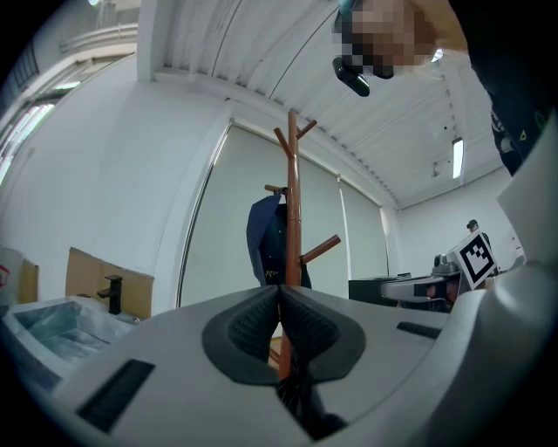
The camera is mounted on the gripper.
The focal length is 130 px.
Operator: How far would I have to move to get from the coat stand at (292, 218) to point (242, 154) in a straight line? Round it.
Robot: 128 cm.
Operator: What's farther from the viewpoint: the coat stand at (292, 218) or point (332, 168)?
Robot: Point (332, 168).
Operator: How far is it from point (377, 272) over to point (306, 260)? Round it.
Robot: 284 cm.
Operator: Depth to point (196, 137), please. Round it.
Robot: 88 cm.
Operator: What's the camera's distance to point (165, 257)? Round it.
Robot: 58 cm.
Operator: Depth reading at point (242, 154)? Round it.
Robot: 128 cm.
Operator: Please compute the straight-line distance between point (261, 235) and point (165, 257). Round it.
Robot: 70 cm.
